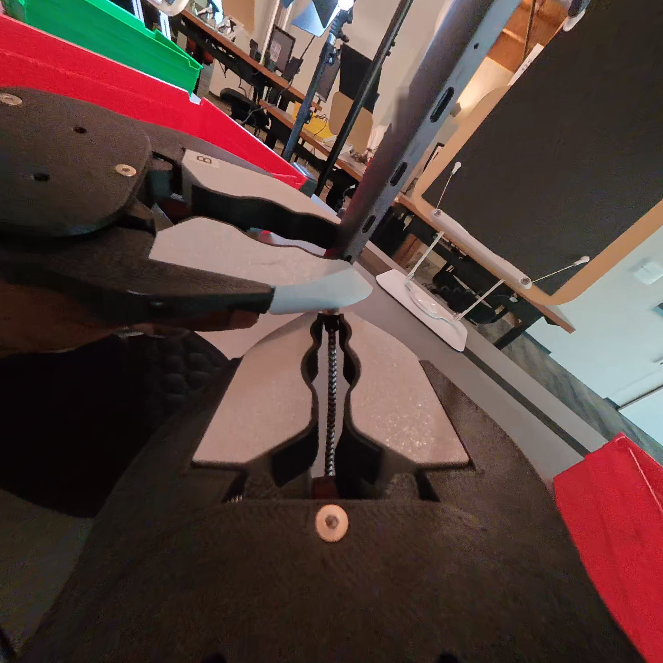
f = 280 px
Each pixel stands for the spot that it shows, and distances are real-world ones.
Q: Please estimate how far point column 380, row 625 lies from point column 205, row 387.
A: 6.8cm
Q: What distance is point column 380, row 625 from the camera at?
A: 3.9cm
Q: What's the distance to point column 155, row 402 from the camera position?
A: 17.0cm
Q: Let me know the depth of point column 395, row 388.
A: 8.4cm
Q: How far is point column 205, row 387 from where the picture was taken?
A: 8.4cm
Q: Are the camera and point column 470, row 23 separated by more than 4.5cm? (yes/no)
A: Yes
